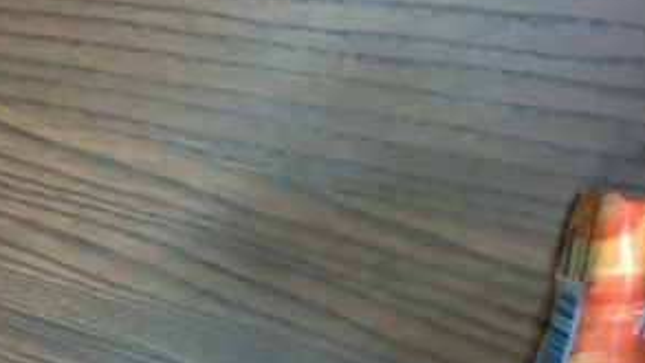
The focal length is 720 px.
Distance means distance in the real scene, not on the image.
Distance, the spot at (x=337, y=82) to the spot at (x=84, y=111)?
~8.6 cm
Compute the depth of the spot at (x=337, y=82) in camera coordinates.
~23.3 cm
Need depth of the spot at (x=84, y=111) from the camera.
~23.9 cm
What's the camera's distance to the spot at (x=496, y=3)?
~22.8 cm
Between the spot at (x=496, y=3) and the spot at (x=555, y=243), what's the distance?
~7.4 cm
